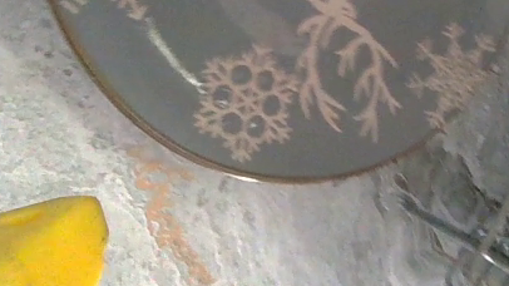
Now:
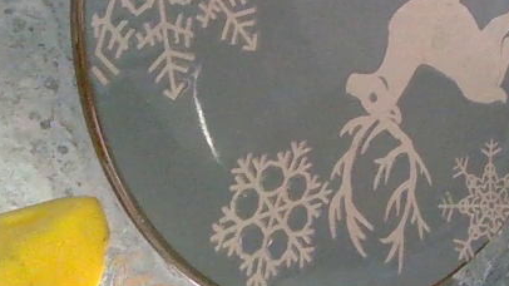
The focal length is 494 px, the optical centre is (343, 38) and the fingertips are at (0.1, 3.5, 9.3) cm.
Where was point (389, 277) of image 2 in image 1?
[366, 146]
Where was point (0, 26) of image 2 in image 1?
out of view
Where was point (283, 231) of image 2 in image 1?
[260, 116]
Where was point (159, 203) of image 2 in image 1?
[144, 101]
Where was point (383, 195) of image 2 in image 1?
[349, 80]
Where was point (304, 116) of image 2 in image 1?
[259, 21]
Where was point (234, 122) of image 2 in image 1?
[197, 32]
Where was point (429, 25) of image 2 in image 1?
out of view
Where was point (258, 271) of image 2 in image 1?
[242, 148]
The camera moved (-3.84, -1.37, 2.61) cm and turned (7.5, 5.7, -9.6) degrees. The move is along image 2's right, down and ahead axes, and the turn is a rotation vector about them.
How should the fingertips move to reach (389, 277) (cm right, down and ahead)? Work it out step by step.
Match in image 1: (366, 146)
Lens distortion: small
Without the rotation = (366, 146) rotated by (-7.5, -5.7, 9.6) degrees = (292, 214)
Disparity in x = 292 - 389 = -97 px
Pixels from centre = 292 - 343 = -51 px
Depth = (focal length * move right - pixels from centre * move ahead) / disparity = (494 * (-3.84) - (-51) * 2.61) / (-97) = (-1896.96 - (-133.11)) / (-97) = -1763.85 / (-97) = 18.2 cm
Right of the camera = (x - centre x) * depth / focal length = (389 - 343) * 18.2 / 494 = 1.7 cm
Down from the camera = (y - centre y) * depth / focal length = (277 - 38) * 18.2 / 494 = 8.8 cm
From the fingertips = (right, down, depth) - fingertips = (1.7, 8.8, 18.2) - (0.1, 3.5, 9.3) = (1.6, 5.3, 8.9) cm
Is that point where the fingertips would close? no
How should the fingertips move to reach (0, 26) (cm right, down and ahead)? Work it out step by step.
Match in image 1: out of view, so can't triangulate
Depth ≈ 11.4 cm
Right of the camera = (x - centre x) * depth / focal length = (0 - 343) * 11.4 / 494 = -7.9 cm
Down from the camera = (y - centre y) * depth / focal length = (26 - 38) * 11.4 / 494 = -0.3 cm
From the fingertips = (right, down, depth) - fingertips = (-7.9, -0.3, 11.4) - (0.1, 3.5, 9.3) = (-8.0, -3.8, 2.1) cm
Is that point where the fingertips would close? no
